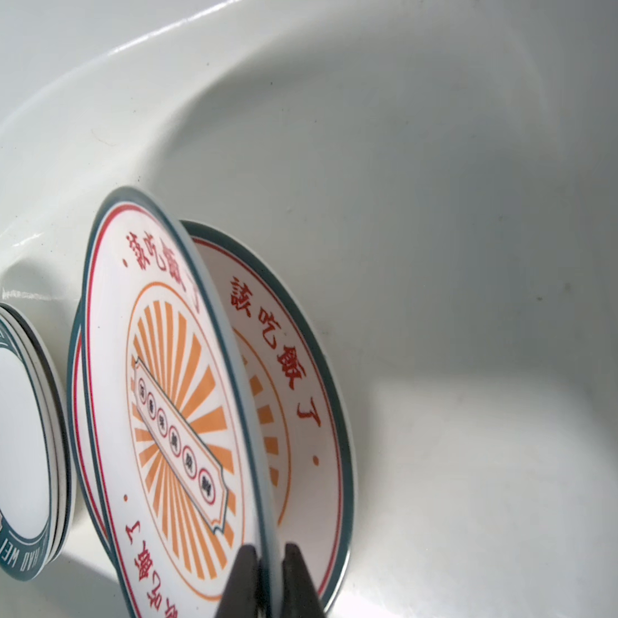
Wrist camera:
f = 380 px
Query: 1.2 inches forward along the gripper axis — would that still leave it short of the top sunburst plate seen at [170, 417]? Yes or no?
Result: yes
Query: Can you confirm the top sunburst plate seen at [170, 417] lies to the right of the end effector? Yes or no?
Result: no
